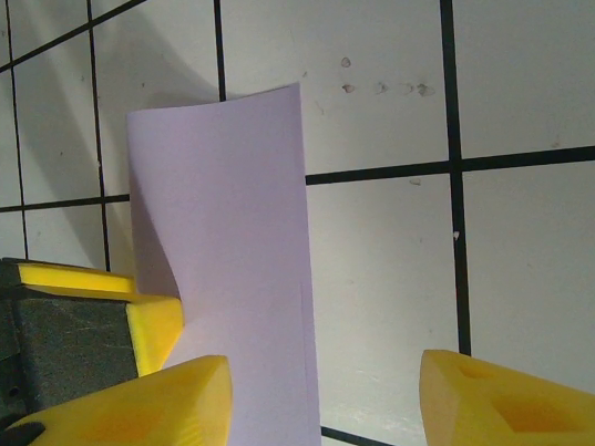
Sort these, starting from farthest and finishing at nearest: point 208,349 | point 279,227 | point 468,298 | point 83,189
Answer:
point 83,189 > point 208,349 > point 279,227 > point 468,298

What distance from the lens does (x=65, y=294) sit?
155 millimetres

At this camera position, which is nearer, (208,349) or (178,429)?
(178,429)

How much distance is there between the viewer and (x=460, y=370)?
78 millimetres

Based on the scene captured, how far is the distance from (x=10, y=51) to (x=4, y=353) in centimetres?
25.2

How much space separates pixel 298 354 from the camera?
18.0cm

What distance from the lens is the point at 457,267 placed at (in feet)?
0.46

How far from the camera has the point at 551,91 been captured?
121 mm

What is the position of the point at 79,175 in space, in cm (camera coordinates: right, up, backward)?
(-13.1, 2.9, -26.6)

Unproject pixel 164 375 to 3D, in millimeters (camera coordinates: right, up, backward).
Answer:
(-24, -28, -81)

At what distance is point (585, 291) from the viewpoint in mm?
120

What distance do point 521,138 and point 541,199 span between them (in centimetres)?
1.9

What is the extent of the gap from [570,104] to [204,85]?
14.7 centimetres

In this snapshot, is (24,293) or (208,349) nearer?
(24,293)

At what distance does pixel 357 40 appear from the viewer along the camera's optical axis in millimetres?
154

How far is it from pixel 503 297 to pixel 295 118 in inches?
3.89

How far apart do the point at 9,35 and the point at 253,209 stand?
0.25m

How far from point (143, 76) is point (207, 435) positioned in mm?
194

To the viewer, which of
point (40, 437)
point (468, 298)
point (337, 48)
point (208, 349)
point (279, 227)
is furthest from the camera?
point (208, 349)

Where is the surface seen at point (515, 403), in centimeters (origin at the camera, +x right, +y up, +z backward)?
(3.5, -2.9, -6.9)

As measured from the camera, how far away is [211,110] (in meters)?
0.20

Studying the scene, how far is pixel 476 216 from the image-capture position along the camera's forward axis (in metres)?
0.14

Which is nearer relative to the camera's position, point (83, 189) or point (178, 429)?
point (178, 429)
